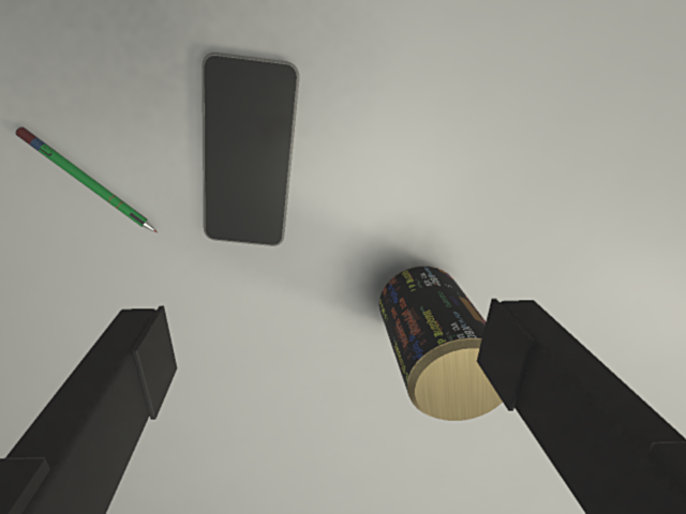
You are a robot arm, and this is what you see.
### distance from the pen located at (83, 178) to the phone located at (247, 147)?
132 millimetres.

### Along the viewing direction, how far away is point (45, 261)?
297 millimetres.

### Compute the depth of point (257, 209) in camera coordinates.
290 millimetres.

### What's the distance to the can located at (437, 344) from the camera position?
247 millimetres.

### Depth of the pen located at (83, 178) from the viewer?
263 millimetres.

